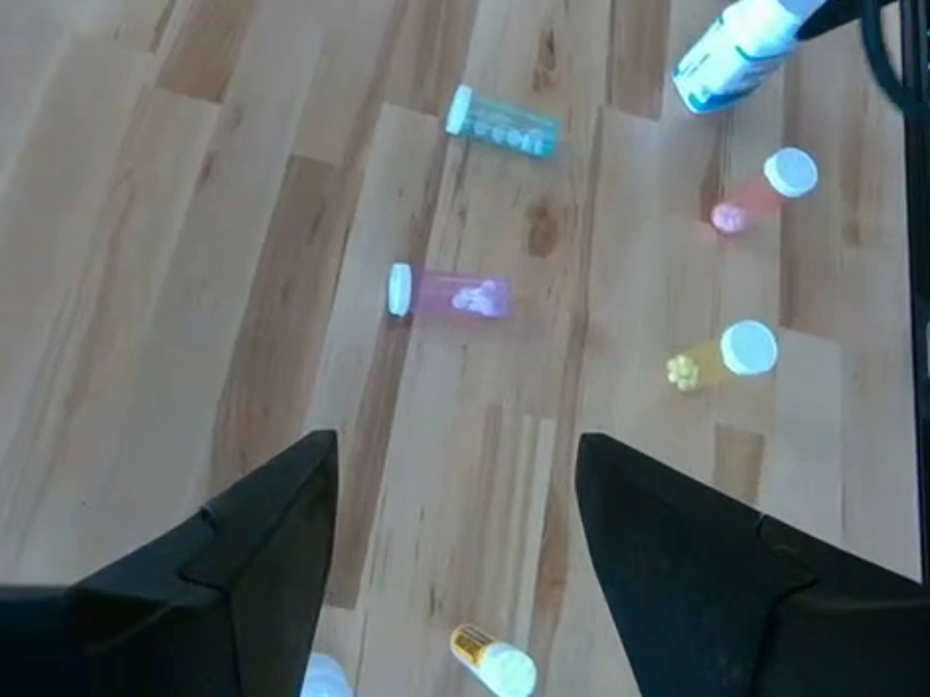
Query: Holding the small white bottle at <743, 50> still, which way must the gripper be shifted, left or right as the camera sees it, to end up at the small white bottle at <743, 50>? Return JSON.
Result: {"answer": "right"}
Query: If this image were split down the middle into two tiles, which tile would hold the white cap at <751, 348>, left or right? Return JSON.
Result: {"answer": "right"}
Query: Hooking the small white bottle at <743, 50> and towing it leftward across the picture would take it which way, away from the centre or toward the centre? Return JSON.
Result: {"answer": "toward the centre"}
